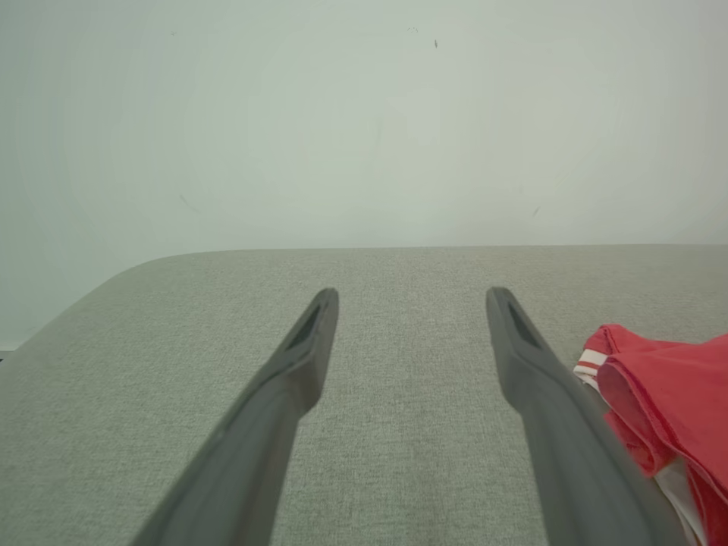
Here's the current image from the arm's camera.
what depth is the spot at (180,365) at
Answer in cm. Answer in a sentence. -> Along the camera's viewing axis, the spot at (180,365) is 29.6 cm out.
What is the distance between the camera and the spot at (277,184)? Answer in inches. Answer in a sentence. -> The distance from the camera to the spot at (277,184) is 24.9 in.
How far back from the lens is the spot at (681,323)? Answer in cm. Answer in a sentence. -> Along the camera's viewing axis, the spot at (681,323) is 28.8 cm out.
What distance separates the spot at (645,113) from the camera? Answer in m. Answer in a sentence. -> The spot at (645,113) sits 0.547 m from the camera.
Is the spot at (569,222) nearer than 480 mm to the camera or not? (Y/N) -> N
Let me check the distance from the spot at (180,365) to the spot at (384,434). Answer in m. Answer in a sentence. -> The Euclidean distance from the spot at (180,365) to the spot at (384,434) measures 0.173 m.
